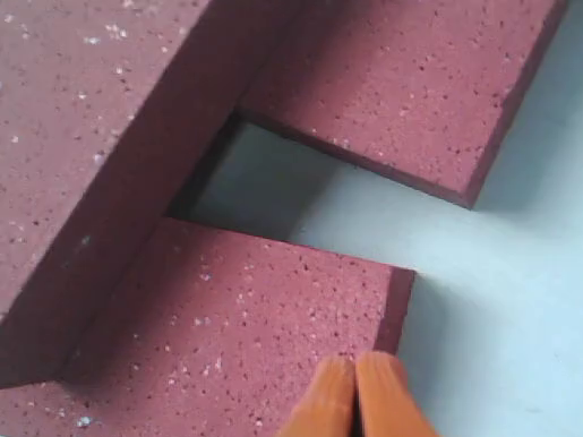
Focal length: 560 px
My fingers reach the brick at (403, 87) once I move 2.0 centimetres right, 5.3 centimetres up and 14.1 centimetres forward.
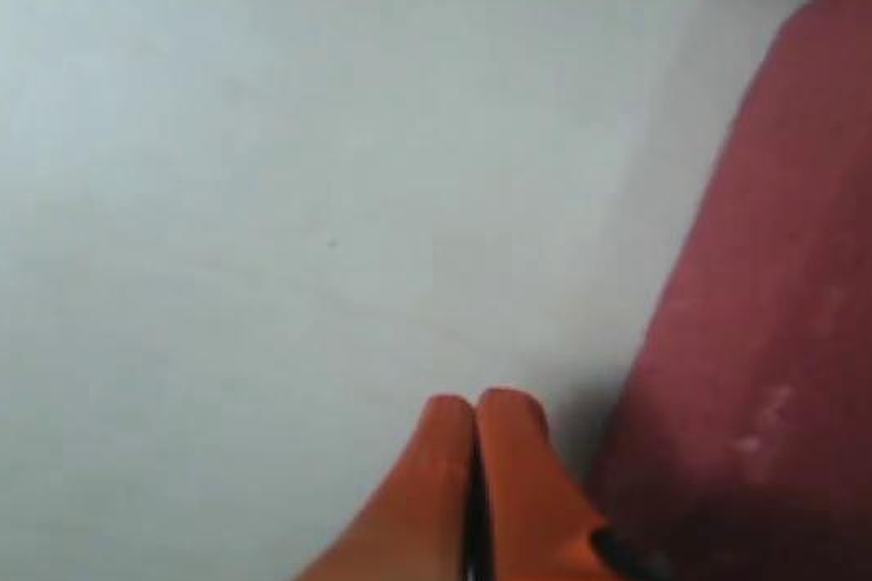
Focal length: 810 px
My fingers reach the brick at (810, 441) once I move 4.1 centimetres right, 1.2 centimetres up and 1.5 centimetres back.
